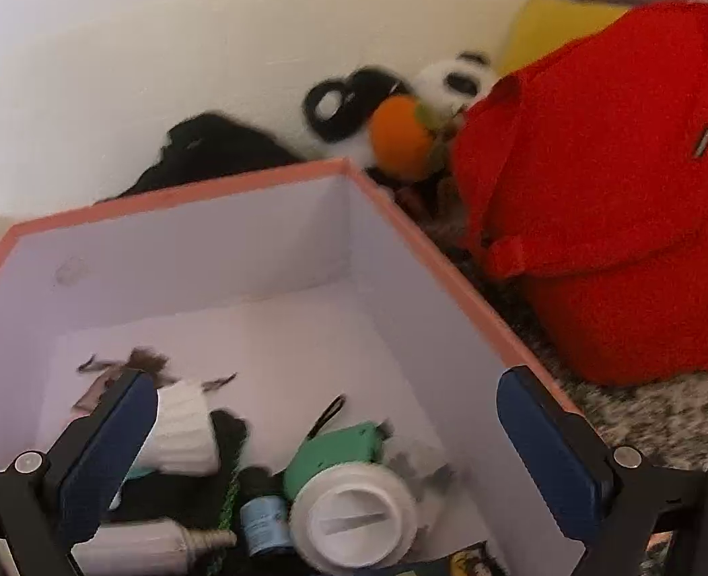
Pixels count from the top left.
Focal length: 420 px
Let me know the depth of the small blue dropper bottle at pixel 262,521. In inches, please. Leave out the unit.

7.7

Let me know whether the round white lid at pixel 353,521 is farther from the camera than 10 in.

no

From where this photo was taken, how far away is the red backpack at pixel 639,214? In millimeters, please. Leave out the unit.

254

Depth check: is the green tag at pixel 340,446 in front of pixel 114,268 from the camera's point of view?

yes

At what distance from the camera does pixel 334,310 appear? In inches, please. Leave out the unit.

14.6

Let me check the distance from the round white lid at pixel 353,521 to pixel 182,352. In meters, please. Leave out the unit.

0.212

